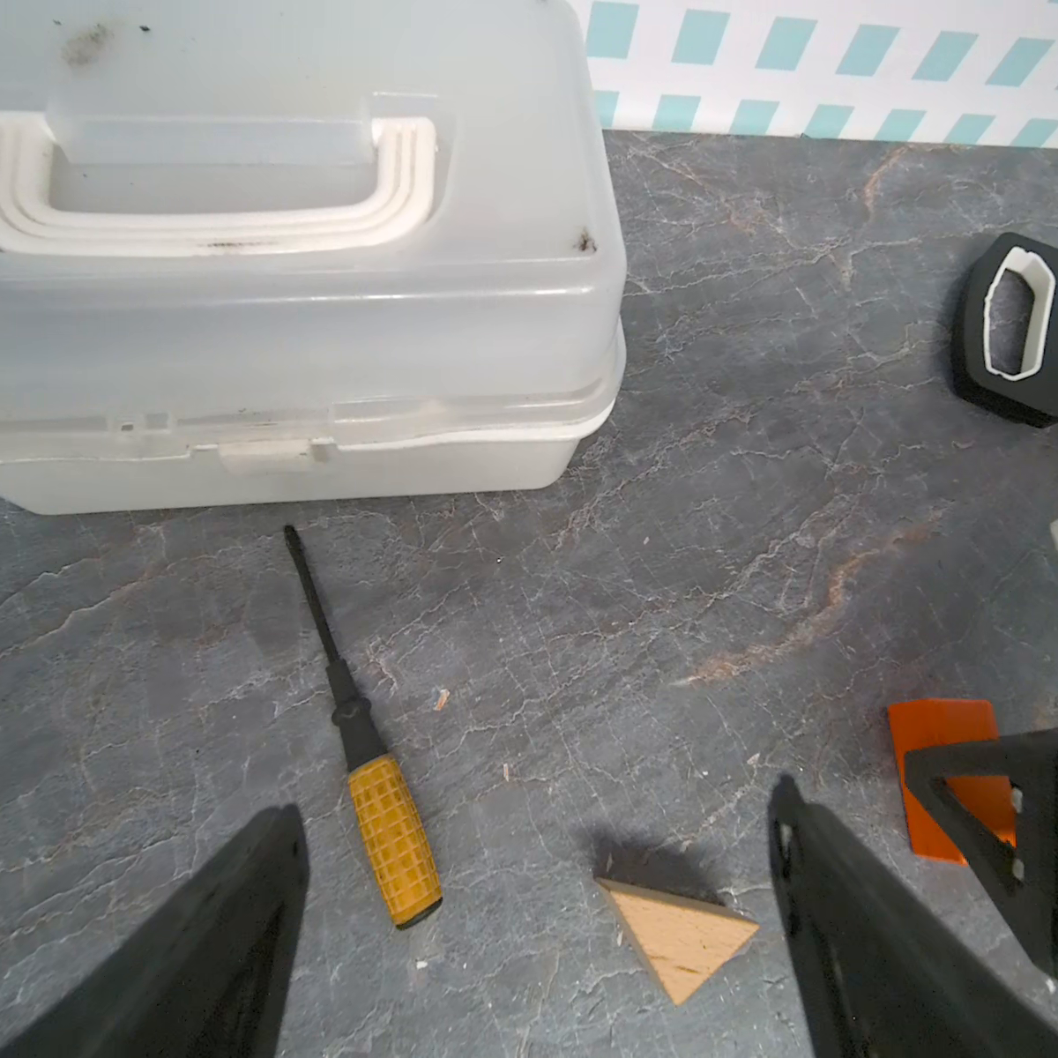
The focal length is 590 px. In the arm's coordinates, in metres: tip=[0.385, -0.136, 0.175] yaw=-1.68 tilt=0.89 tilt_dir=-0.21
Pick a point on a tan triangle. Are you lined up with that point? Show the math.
Tan triangle: pixel (685, 935)
Going straight down, the gripper lands at: (482, 817)
Offset right in the picture ≈ 0.072 m
Offset up in the picture ≈ -0.035 m
Picture right, in the arm's axes = (cos(yaw), sin(yaw)) = (cos(-1.68), sin(-1.68)) = (-0.109, -0.994)
Picture up, in the arm's axes = (-sin(yaw), cos(yaw)) = (0.994, -0.109)
Move = offset right * picture right + offset up * picture up = 0.072 * (-0.109, -0.994) + (-0.035) * (0.994, -0.109) = (-0.043, -0.068) m
New position = tip + move = (0.385, -0.136) + (-0.043, -0.068) = (0.342, -0.204) m
Length of the move = sqrt((-0.043)^2 + (-0.068)^2) = 0.080 m
Lined up (within 0.02 m)? 0.080 >= 0.02, so no
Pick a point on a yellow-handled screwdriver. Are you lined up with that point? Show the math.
Yellow-handled screwdriver: pixel (391, 828)
Going straight down, the gripper lands at: (482, 817)
Offset right in the picture ≈ -0.035 m
Offset up in the picture ≈ -0.003 m
Picture right, in the arm's axes = (cos(yaw), sin(yaw)) = (cos(-1.68), sin(-1.68)) = (-0.109, -0.994)
Picture up, in the arm's axes = (-sin(yaw), cos(yaw)) = (0.994, -0.109)
Move = offset right * picture right + offset up * picture up = -0.035 * (-0.109, -0.994) + (-0.003) * (0.994, -0.109) = (0.001, 0.035) m
New position = tip + move = (0.385, -0.136) + (0.001, 0.035) = (0.386, -0.101) m
Length of the move = sqrt(0.001^2 + 0.035^2) = 0.035 m
Lined up (within 0.02 m)? 0.035 >= 0.02, so no
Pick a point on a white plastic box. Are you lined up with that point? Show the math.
White plastic box: pixel (256, 273)
Going straight down, the gripper lands at: (482, 817)
Offset right in the picture ≈ -0.075 m
Offset up in the picture ≈ 0.134 m
Picture right, in the arm's axes = (cos(yaw), sin(yaw)) = (cos(-1.68), sin(-1.68)) = (-0.109, -0.994)
Picture up, in the arm's axes = (-sin(yaw), cos(yaw)) = (0.994, -0.109)
Move = offset right * picture right + offset up * picture up = -0.075 * (-0.109, -0.994) + 0.134 * (0.994, -0.109) = (0.141, 0.060) m
New position = tip + move = (0.385, -0.136) + (0.141, 0.060) = (0.526, -0.076) m
Length of the move = sqrt(0.141^2 + 0.060^2) = 0.153 m
Lined up (within 0.02 m)? 0.153 >= 0.02, so no
